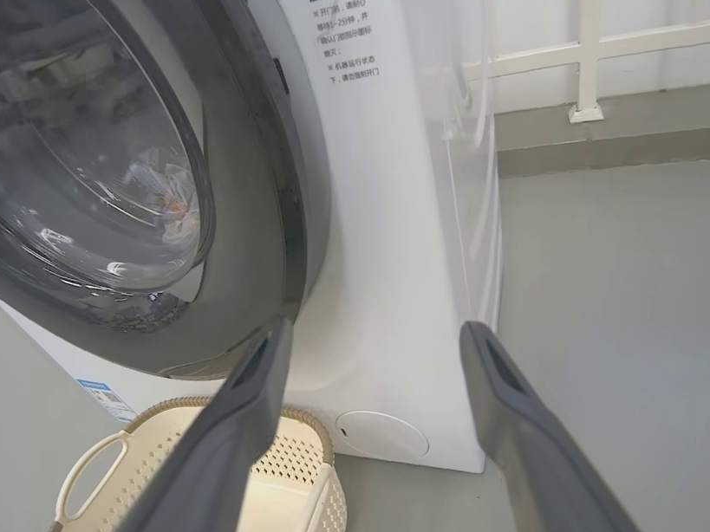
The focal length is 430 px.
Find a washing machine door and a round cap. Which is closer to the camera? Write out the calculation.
Washing machine door: pixel (241, 212), depth ~ 25.2 cm
Round cap: pixel (381, 434), depth ~ 43.2 cm
Comparison: 25.2 < 43.2
Answer: washing machine door
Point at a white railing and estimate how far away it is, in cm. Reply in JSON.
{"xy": [588, 39], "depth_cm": 81.5}
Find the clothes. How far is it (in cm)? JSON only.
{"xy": [169, 193], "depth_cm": 40.3}
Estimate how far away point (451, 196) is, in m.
0.29
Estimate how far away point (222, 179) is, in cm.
24.3
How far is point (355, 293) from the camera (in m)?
0.32
